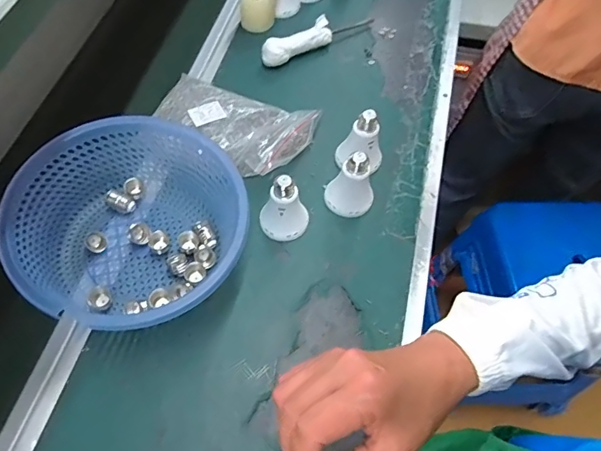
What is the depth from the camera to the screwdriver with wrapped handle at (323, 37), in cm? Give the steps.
Edges: (264, 66), (373, 19)
True size parallel to the image plane ~ 20.3 cm
Apparent size = sqrt((373 - 264)**2 + (66 - 19)**2) = 119 px
Focal length ~ 450 px
Distance = focal length * true size / apparent size = 450 * 20.3 / 119 = 76.8 cm
